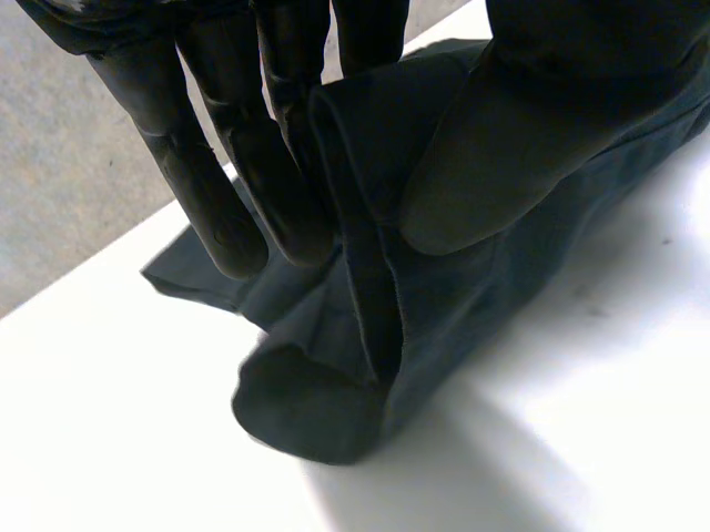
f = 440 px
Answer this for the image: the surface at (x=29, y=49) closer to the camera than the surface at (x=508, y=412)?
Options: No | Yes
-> No
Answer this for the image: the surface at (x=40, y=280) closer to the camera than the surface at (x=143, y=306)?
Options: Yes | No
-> No
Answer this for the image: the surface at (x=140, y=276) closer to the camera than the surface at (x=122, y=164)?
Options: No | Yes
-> Yes
